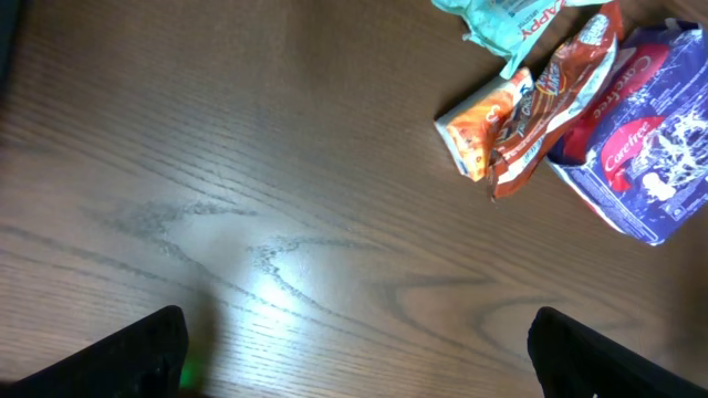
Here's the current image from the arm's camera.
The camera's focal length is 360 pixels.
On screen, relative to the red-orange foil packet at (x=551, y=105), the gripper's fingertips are lower.
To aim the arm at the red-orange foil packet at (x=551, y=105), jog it 135 mm to the right and 22 mm up.
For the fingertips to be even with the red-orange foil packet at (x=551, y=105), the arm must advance 181 mm.
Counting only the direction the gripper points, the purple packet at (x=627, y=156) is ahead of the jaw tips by 169 mm.
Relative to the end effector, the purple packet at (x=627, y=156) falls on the right.
